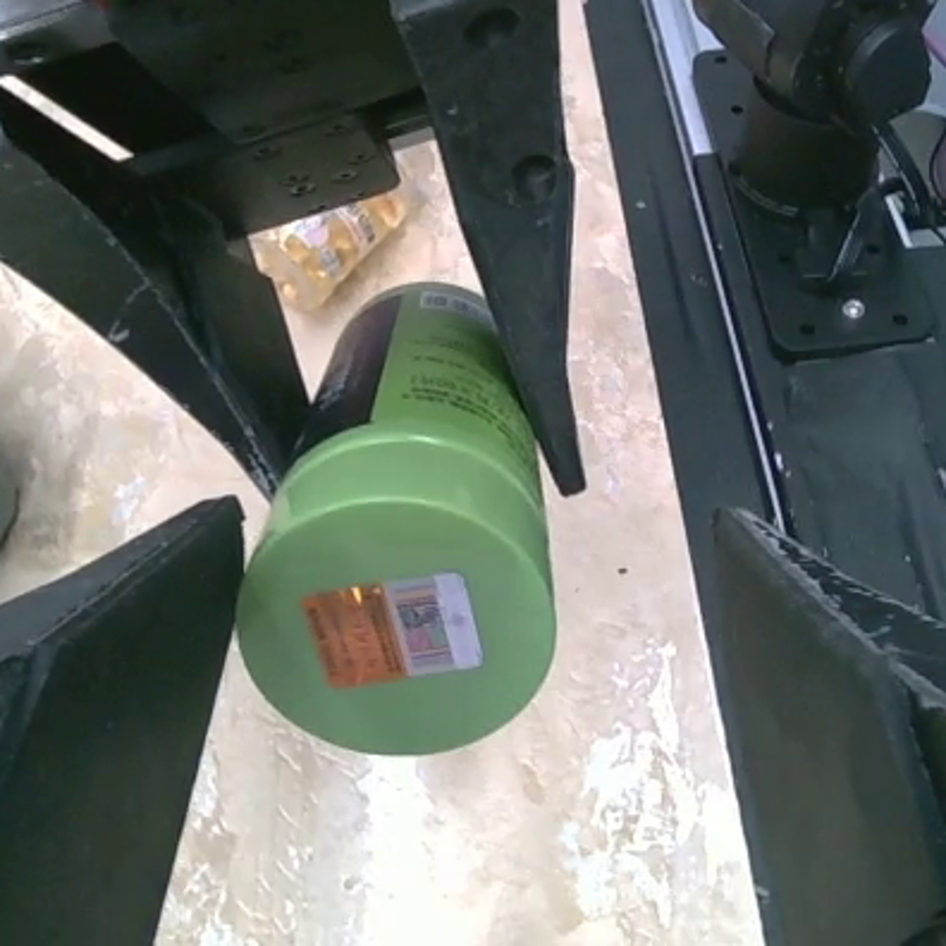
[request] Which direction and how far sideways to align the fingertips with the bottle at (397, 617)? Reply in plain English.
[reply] 1.1 cm to the left, roughly.
